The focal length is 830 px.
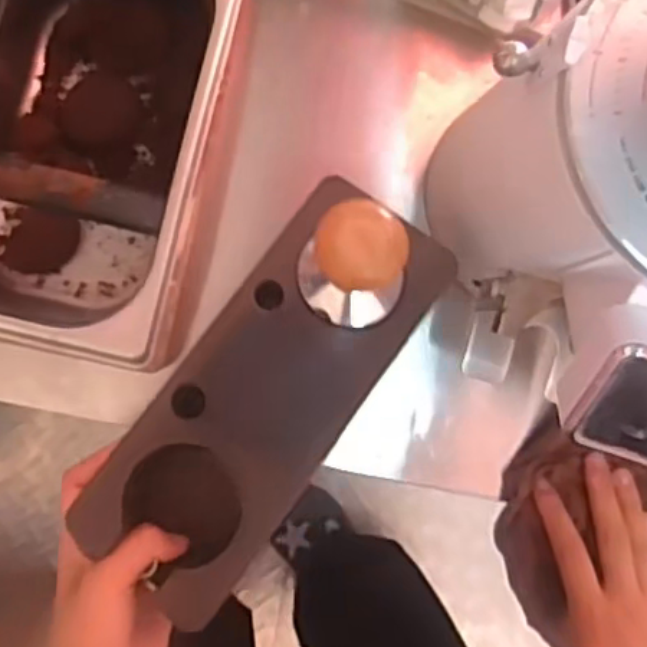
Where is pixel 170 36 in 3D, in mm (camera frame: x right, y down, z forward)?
(-104, -195, 538)

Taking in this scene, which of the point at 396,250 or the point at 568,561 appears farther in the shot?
the point at 568,561

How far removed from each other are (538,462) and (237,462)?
8.95 inches

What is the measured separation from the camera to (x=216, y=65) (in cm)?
46.5

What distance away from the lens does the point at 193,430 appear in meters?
0.448

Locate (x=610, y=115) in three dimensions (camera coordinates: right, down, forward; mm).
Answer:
(112, -83, 331)

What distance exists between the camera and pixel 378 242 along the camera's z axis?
1.274ft

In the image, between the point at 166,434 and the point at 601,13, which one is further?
the point at 166,434

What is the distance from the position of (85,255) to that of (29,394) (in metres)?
0.099

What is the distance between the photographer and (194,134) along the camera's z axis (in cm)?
46.4

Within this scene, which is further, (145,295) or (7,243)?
(7,243)

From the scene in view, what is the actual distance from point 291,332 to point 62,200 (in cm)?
15.0

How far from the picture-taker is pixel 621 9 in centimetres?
33.2

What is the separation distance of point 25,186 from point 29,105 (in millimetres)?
115

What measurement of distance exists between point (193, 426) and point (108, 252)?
0.167 meters

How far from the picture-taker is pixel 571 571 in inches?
22.21

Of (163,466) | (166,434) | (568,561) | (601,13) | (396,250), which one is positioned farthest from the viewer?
(568,561)

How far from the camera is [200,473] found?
0.506 metres

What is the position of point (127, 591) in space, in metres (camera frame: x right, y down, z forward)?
(-0.104, 0.138, 0.451)

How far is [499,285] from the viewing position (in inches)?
18.82

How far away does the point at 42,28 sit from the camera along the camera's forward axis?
1.757 feet

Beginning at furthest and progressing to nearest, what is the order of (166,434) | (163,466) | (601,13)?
(163,466), (166,434), (601,13)
